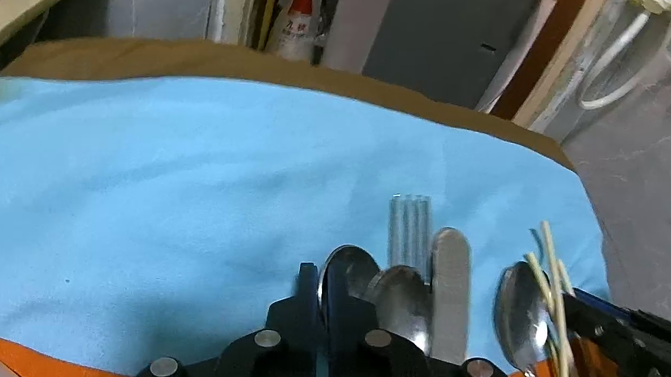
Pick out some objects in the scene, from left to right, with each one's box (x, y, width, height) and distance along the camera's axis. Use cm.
- silver fork: [388, 194, 44, 90]; 15.5 cm
- silver table knife: [431, 228, 40, 137]; 14.5 cm

